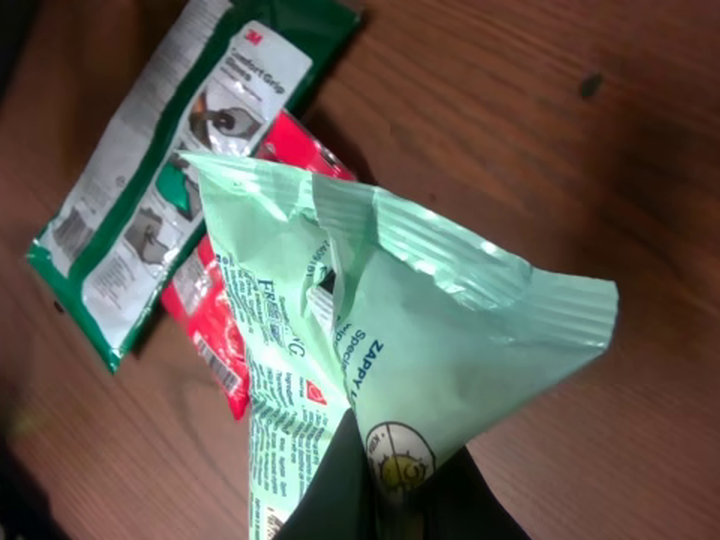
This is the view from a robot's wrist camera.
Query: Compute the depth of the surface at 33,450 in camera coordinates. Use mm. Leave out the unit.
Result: 409
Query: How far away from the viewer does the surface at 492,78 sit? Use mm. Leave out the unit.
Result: 281
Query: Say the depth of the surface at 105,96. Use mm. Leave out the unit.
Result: 395
